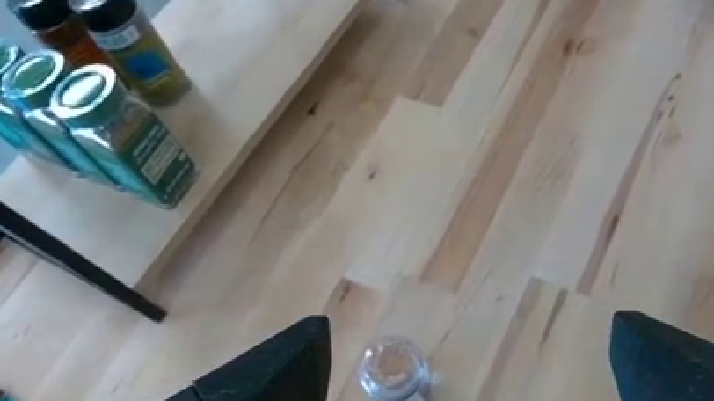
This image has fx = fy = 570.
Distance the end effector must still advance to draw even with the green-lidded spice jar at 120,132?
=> 27.9 cm
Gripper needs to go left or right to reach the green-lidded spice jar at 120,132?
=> left
